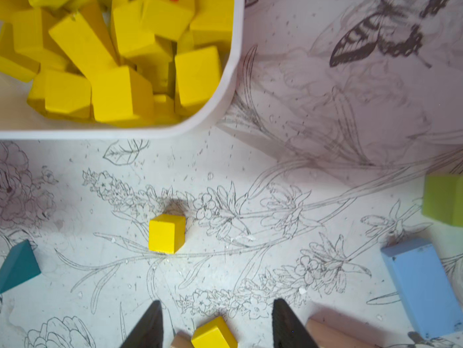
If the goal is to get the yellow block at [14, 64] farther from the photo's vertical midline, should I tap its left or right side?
Right
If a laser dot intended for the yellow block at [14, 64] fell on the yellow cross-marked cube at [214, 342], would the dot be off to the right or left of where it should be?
Right
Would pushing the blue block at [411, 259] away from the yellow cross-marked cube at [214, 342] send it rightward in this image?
Yes
